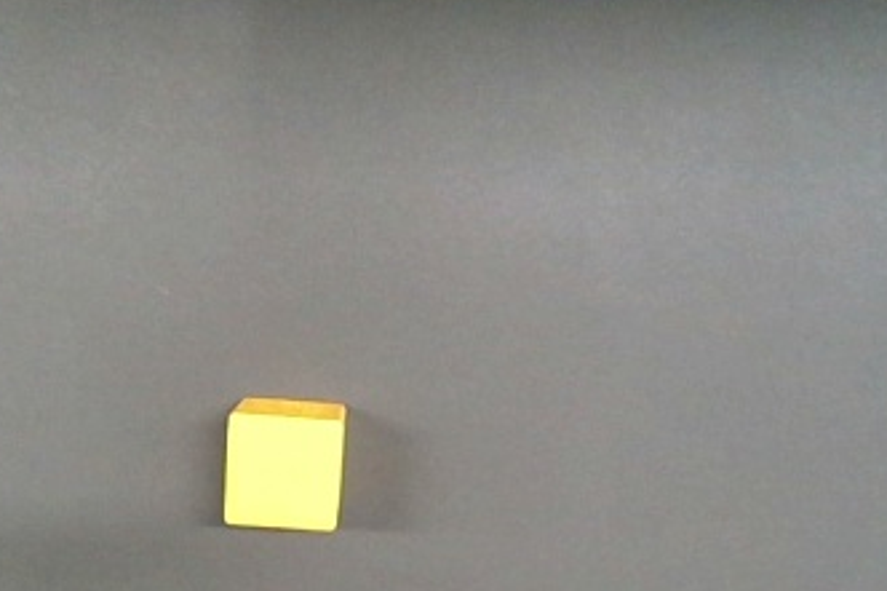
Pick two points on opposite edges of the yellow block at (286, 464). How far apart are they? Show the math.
Actual size: about 4.8 cm
Endpoints: (228, 460), (340, 468)
Apparent size = sqrt((340 - 228)^2 + (468 - 460)^2) = 112 px
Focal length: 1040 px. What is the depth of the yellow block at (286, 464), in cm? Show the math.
Distance = focal length * actual size / apparent size = 1040 * 4.8 / 112 = 44.6 cm
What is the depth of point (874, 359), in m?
0.489
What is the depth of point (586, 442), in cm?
49.5
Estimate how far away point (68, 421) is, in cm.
49.3
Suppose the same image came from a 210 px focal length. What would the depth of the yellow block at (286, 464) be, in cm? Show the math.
Distance = focal length * actual size / apparent size = 210 * 4.8 / 112 = 9.0 cm
